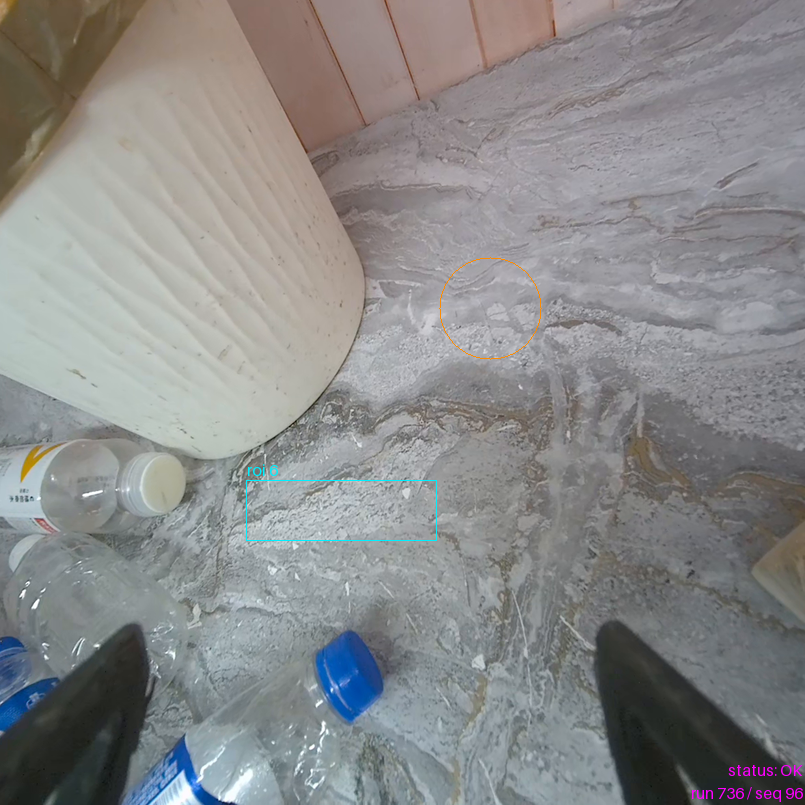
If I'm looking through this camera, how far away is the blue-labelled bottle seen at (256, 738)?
0.197 metres
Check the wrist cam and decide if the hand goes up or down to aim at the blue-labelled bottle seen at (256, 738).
Down
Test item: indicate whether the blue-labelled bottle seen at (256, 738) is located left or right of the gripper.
Left
